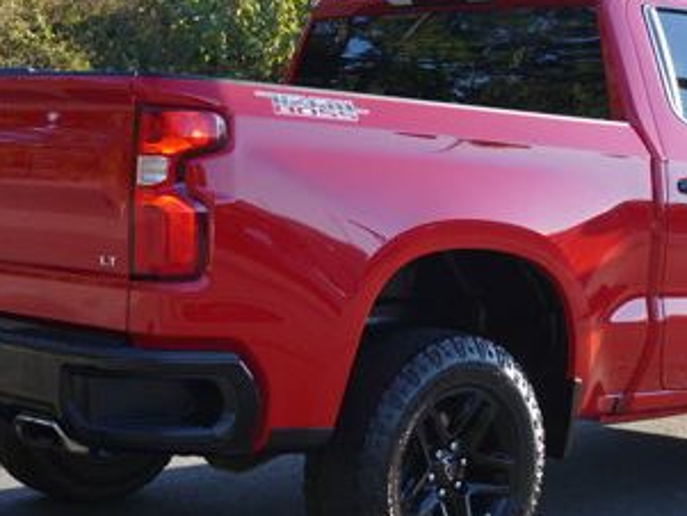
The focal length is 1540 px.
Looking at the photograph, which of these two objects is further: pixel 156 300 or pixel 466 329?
pixel 466 329

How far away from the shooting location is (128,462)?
562 cm

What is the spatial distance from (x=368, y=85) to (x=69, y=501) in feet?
6.27

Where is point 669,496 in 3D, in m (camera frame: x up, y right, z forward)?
(-0.95, 1.30, 6.06)

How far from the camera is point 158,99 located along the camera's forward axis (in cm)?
389

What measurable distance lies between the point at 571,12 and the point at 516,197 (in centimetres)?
105

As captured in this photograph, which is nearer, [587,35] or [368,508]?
[368,508]

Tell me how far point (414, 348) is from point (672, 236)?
1170 mm

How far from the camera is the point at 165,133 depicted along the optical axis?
12.8 feet

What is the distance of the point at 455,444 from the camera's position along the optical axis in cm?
457

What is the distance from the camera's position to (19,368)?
4077mm

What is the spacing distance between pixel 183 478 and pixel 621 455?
203cm

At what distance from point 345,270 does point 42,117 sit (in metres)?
0.90

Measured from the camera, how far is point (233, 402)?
3.98 m

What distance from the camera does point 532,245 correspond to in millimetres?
4631

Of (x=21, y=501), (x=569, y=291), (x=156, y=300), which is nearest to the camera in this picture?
(x=156, y=300)

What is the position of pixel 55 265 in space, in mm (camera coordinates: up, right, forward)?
(-22, -760, 4127)

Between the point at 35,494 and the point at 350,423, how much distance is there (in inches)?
76.4

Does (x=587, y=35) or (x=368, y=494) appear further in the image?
(x=587, y=35)

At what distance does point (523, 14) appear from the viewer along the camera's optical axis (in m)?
5.45

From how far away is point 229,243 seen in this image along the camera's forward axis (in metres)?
3.95

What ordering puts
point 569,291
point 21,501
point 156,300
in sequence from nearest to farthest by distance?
point 156,300
point 569,291
point 21,501

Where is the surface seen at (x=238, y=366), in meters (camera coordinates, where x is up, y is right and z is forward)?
(-0.28, -0.27, 3.96)
